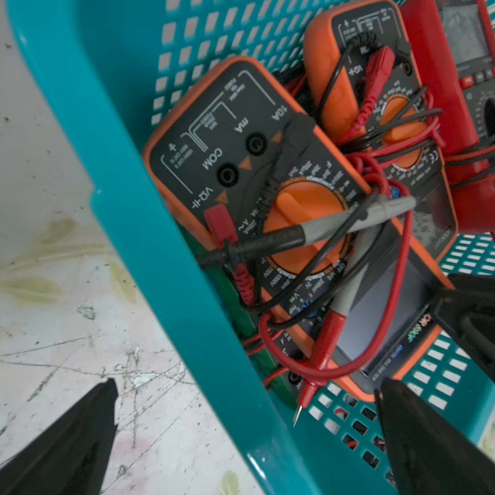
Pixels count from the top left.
Prompt: If someone accidentally deleted half the image and the part of the basket near (99, 91) survived, which half went, right or left?
Response: Right

Prompt: If a marble started at the orange multimeter near (338, 24) and rolled straight toward the right edge of the photo, would it cross the photo's centre line?
Response: No

Prompt: If I tell the robot to shift its gripper leftward in the camera frame, will that help it reach the orange multimeter near (338, 24)?
Response: No

